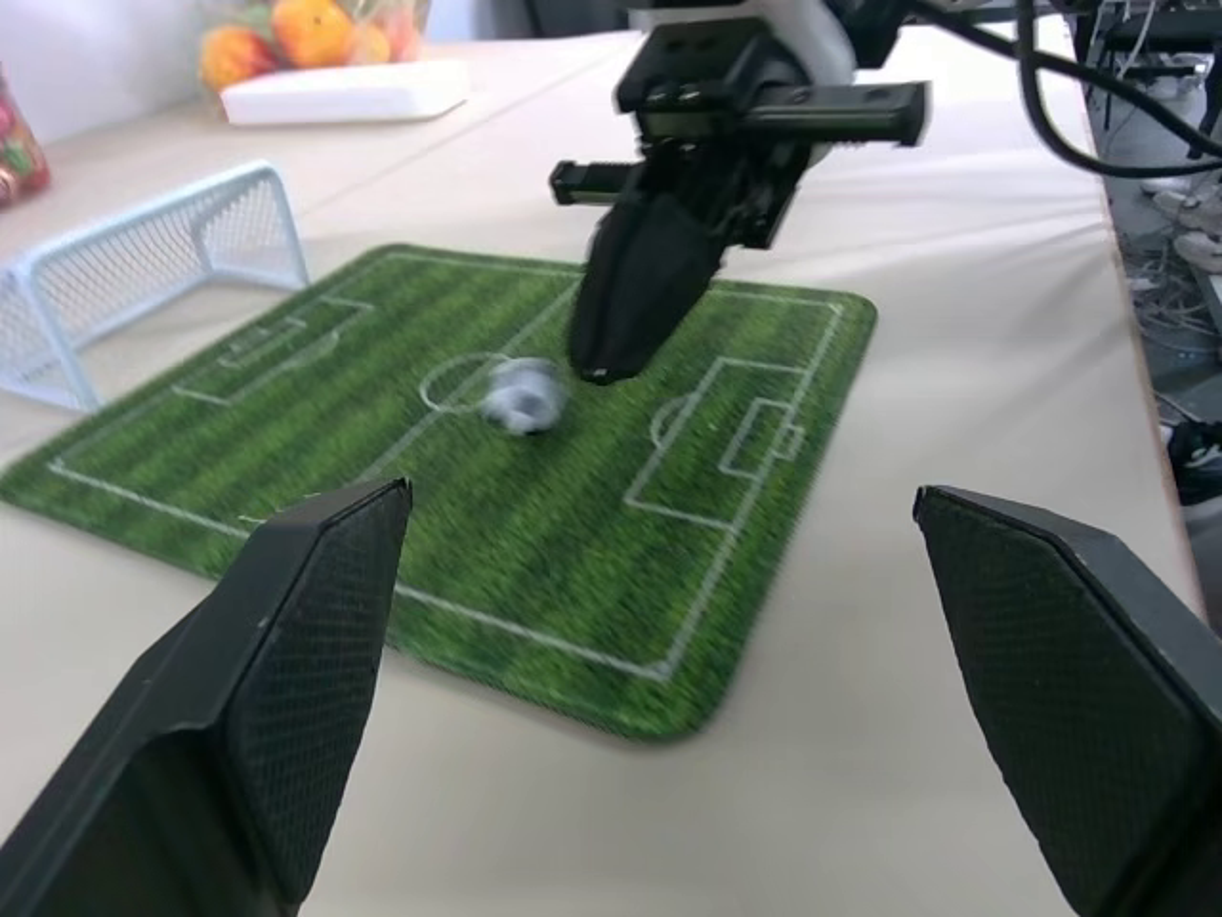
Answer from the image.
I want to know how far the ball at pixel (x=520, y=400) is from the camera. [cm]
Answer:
22.3 cm.
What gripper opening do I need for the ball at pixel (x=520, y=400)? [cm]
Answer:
2.5 cm.
